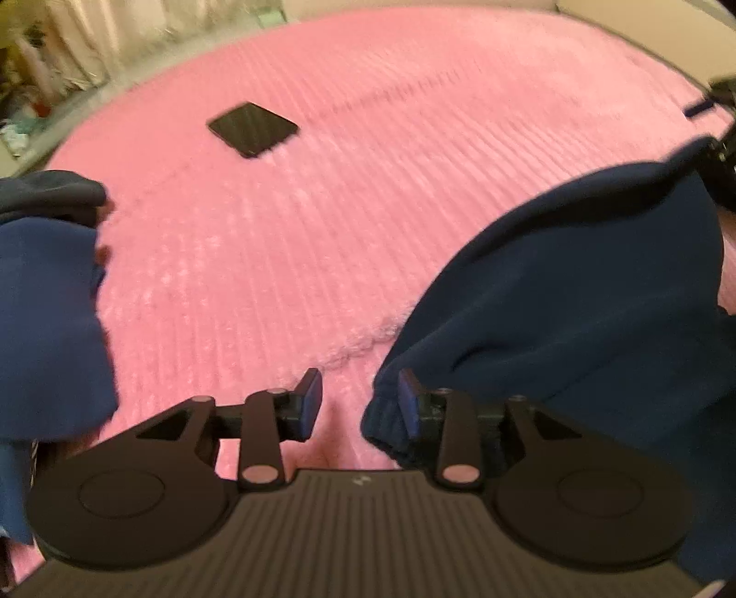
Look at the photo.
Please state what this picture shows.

The picture shows a robotic or hand-held gripper above a pink ribbed bedspread on which navy fabric and a dark, phone-like object are lying.

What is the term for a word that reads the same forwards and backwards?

Such a word is called a palindrome.

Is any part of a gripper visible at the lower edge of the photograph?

Yes, a dark gripper with two fingers is visible along the lower edge.

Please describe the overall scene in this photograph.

A pink ribbed cover is spread across a broad surface that appears to be a bed, with navy fabric at the left and a larger piece of navy fabric at the right. A dark, flat object resembling a phone lies towards the back, and pale curtain-like fabric is visible in the upper left. The black jaws of a gripper occupy the foreground.

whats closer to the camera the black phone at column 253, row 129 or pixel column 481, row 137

Pixel column 481, row 137.

